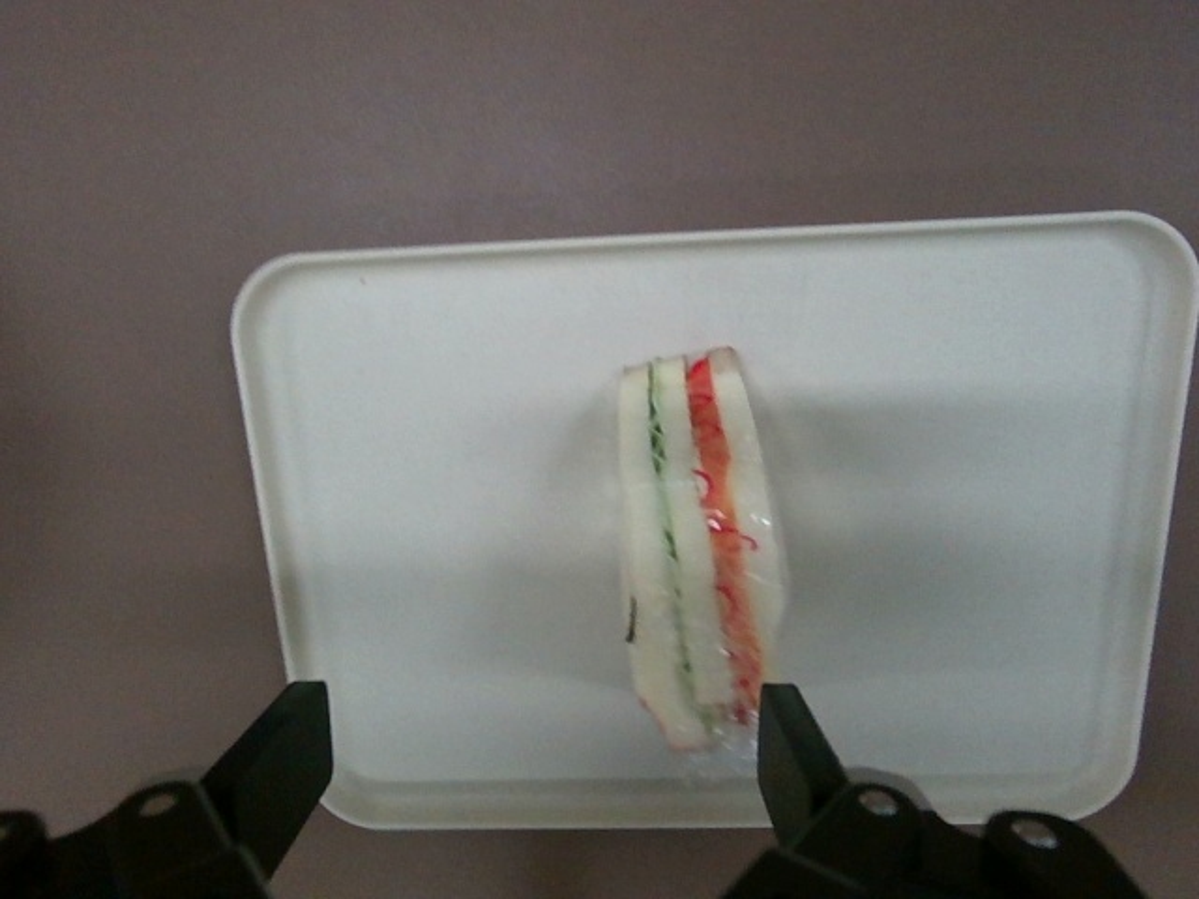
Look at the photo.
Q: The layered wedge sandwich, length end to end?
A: 15.1 cm
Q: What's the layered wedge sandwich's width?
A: 5.7 cm
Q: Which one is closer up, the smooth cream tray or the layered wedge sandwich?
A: The layered wedge sandwich
